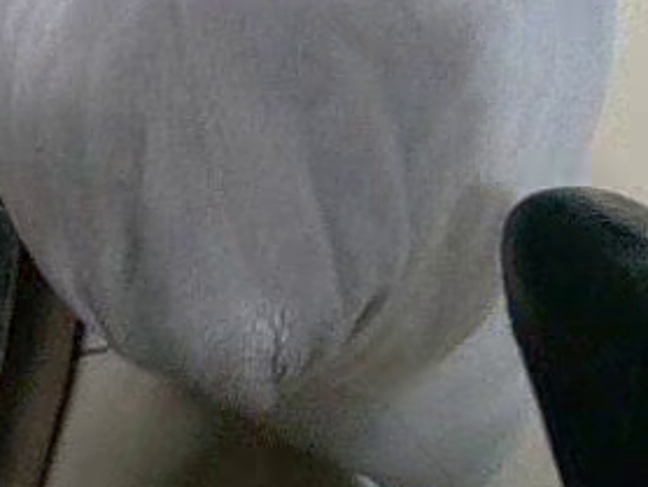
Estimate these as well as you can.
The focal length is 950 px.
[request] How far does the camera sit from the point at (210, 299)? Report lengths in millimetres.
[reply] Roughly 100 mm from the viewpoint.
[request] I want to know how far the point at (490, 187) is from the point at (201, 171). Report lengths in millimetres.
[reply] I get 44 mm.
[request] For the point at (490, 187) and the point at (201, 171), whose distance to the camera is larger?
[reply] The point at (490, 187) is more distant.
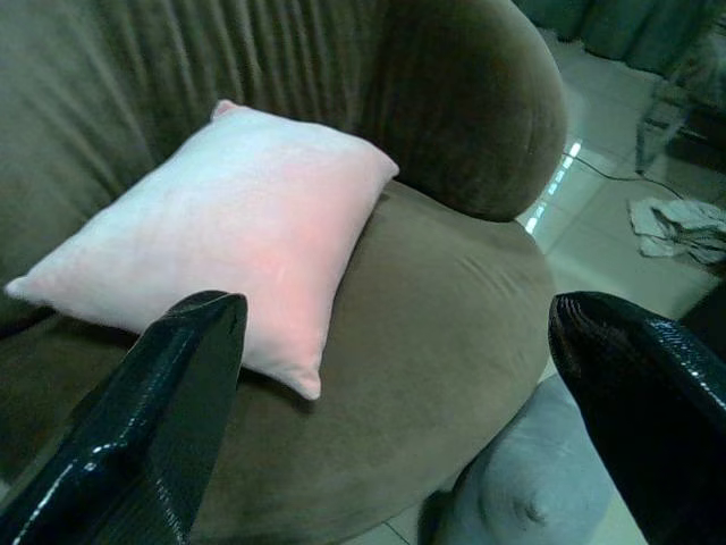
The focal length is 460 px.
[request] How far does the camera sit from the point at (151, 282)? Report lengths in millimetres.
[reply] Roughly 372 mm from the viewpoint.
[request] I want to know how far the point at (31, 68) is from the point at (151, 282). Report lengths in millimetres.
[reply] I get 288 mm.
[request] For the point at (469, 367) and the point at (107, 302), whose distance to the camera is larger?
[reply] The point at (469, 367) is more distant.
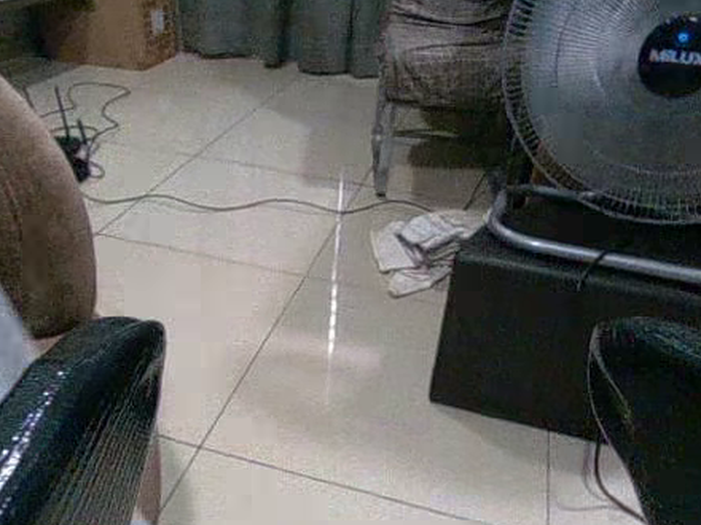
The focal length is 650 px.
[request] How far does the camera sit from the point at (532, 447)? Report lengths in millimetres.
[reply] Roughly 1035 mm from the viewpoint.
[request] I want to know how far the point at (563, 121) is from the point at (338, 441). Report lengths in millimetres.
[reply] I get 586 mm.
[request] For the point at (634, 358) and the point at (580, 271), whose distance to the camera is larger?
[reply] The point at (580, 271) is more distant.
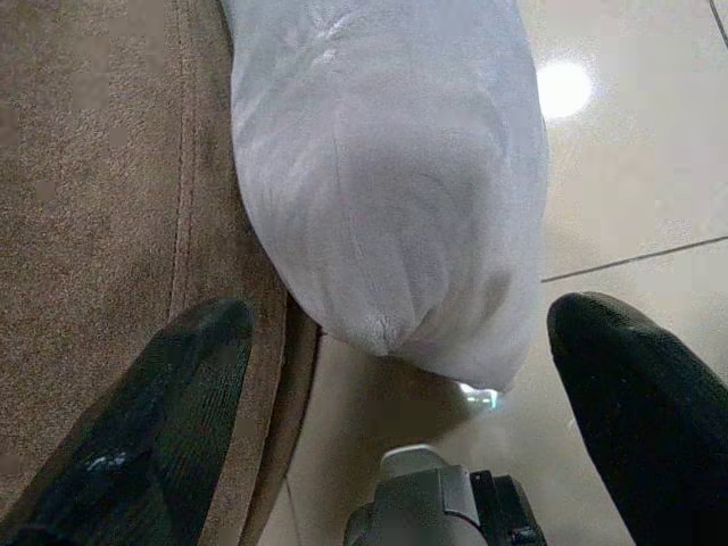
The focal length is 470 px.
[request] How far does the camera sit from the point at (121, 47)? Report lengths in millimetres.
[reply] Roughly 181 mm from the viewpoint.
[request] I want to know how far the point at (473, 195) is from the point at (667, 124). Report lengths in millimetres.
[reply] I get 459 mm.
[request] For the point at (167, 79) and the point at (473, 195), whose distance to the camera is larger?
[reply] The point at (167, 79) is more distant.
